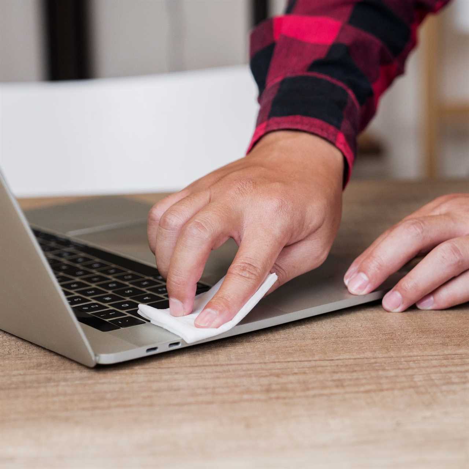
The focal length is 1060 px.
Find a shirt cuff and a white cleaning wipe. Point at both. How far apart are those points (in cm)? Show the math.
Shirt cuff: pixel (311, 112), depth ~ 89.0 cm
White cleaning wipe: pixel (199, 304), depth ~ 72.6 cm
Gap across the image ~ 17.5 cm
Depth gap = 89.0 - 72.6 = 16.4 cm
Straight-line distance = sqrt(gap across the image**2 + depth gap**2) = sqrt(17.5**2 + 16.4**2) = 24.0 cm
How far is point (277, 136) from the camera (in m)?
0.883
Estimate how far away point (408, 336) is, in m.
0.709
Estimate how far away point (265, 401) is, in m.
0.616
